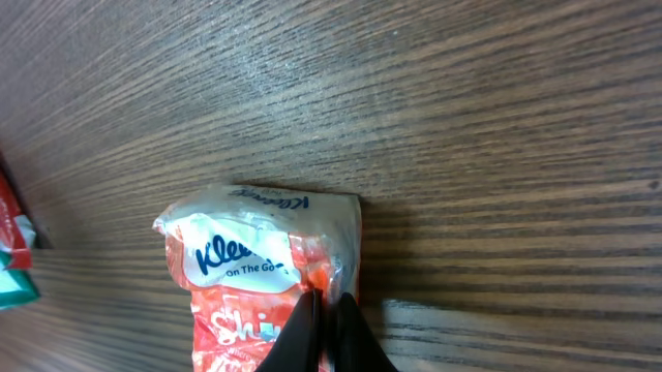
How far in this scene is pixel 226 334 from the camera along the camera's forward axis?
97 mm

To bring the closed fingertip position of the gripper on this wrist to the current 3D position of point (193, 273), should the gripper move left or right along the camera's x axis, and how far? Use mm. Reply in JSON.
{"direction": "left", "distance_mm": 37}

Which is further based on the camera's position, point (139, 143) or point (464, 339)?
point (139, 143)

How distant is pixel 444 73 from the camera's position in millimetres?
74

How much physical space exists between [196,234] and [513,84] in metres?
0.083

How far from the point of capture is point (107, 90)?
5.16 inches

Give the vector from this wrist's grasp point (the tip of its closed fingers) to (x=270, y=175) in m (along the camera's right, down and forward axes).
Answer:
(-0.018, -0.038, 0.011)

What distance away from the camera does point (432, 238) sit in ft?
0.285

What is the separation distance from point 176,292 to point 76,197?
75 mm

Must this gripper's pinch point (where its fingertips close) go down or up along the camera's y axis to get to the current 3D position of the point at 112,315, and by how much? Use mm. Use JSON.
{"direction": "down", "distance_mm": 41}

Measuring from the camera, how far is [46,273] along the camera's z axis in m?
0.223

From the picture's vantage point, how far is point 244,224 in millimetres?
81

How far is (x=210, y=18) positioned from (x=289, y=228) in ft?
0.224

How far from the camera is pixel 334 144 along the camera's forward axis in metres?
0.092

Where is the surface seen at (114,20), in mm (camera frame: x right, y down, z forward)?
(-75, -58, 117)

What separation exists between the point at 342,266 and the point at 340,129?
3.7 cm

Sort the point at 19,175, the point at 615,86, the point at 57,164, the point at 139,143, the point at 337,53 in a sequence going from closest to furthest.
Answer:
1. the point at 615,86
2. the point at 337,53
3. the point at 139,143
4. the point at 57,164
5. the point at 19,175

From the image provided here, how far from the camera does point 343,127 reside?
89 millimetres

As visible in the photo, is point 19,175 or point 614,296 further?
point 19,175

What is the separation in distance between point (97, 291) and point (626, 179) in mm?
239

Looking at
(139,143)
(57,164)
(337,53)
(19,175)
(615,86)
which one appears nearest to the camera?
(615,86)

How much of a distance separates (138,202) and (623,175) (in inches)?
6.35

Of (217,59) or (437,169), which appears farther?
(217,59)

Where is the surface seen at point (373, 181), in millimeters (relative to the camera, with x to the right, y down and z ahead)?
(12, -1, 90)

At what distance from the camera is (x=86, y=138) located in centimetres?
14.9

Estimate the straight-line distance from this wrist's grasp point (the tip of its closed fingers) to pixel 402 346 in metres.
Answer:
0.029

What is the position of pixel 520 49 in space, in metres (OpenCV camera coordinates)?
(0.038, -0.027, 0.066)
